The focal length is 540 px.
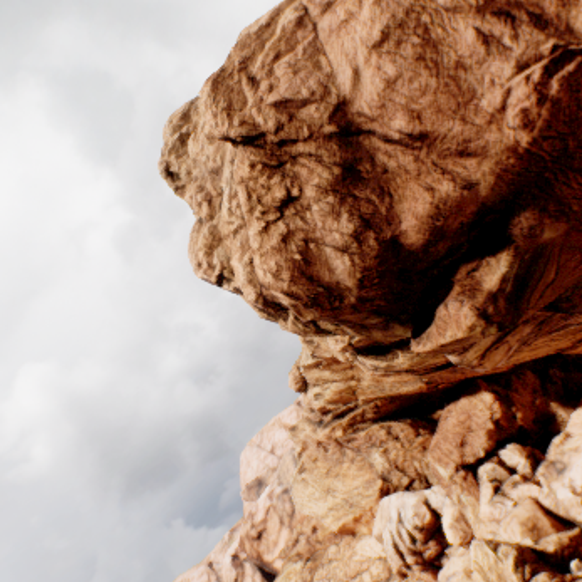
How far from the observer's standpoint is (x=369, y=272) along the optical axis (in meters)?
20.3

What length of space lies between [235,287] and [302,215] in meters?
6.07

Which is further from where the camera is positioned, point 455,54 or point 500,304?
point 500,304

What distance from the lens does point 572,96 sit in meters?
16.2

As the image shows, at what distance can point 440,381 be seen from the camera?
55822 mm

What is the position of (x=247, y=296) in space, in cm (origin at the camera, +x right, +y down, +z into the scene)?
(-195, 20, 2309)

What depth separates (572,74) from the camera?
624 inches

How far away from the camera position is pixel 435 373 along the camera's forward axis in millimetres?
49871

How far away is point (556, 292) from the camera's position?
66.3ft

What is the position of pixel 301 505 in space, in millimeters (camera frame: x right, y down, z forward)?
(1145, 30399, 77074)

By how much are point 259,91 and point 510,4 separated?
8.60 m

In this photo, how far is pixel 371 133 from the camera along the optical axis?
18.9 m

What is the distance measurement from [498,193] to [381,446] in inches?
2008

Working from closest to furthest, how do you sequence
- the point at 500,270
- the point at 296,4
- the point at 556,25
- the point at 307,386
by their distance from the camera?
the point at 556,25 → the point at 500,270 → the point at 296,4 → the point at 307,386

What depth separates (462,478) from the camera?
51.3 metres

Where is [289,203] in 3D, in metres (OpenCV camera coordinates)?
(-0.13, -3.36, 20.70)

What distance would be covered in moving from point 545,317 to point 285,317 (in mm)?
11783

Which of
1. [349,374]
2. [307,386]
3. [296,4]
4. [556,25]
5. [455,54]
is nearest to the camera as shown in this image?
[556,25]

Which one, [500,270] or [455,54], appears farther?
[500,270]

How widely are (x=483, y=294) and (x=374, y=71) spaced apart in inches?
338

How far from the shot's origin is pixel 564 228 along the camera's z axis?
19170 millimetres

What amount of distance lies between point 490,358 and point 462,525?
1294 inches

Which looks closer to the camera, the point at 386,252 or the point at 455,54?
the point at 455,54
